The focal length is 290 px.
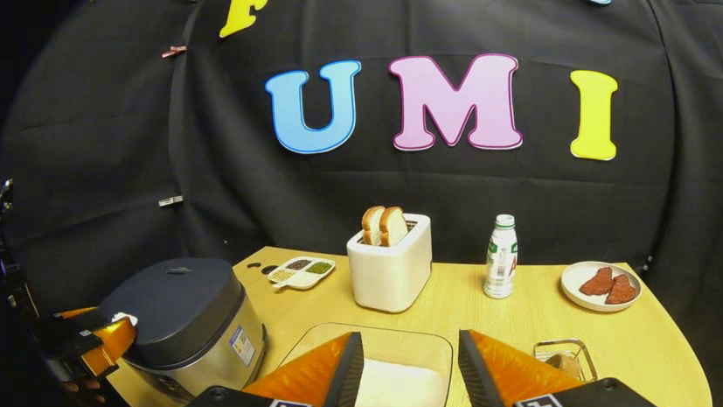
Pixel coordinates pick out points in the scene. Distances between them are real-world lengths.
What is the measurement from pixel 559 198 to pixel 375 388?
2.405 ft

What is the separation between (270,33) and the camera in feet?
2.537

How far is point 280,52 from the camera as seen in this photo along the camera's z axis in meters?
0.785

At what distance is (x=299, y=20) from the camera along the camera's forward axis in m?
0.742

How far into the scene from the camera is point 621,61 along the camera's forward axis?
478 mm

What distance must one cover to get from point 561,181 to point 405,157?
47.0 centimetres

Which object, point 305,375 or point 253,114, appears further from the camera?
point 253,114

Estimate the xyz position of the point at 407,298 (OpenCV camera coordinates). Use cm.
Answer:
(8.9, 21.7, 53.2)

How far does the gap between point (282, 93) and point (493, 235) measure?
0.771 meters

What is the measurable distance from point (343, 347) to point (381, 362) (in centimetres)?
31.8

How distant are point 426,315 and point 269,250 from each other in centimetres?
61.8

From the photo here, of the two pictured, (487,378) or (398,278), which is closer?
(487,378)

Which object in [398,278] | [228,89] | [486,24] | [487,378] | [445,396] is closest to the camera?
[487,378]

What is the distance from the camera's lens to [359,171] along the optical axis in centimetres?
82.7

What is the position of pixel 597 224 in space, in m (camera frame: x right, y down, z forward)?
(0.719, 0.071, 0.637)

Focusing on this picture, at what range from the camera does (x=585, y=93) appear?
0.563m

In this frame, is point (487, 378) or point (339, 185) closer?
point (487, 378)

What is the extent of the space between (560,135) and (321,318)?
816 mm

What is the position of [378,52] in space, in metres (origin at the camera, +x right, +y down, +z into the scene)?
(0.032, -0.502, 0.717)

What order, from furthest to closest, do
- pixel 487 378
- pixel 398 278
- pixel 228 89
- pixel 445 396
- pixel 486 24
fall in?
pixel 228 89 → pixel 486 24 → pixel 398 278 → pixel 445 396 → pixel 487 378

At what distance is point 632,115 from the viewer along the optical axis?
20.28 inches

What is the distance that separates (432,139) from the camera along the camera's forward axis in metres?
0.745

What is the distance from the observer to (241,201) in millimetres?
912
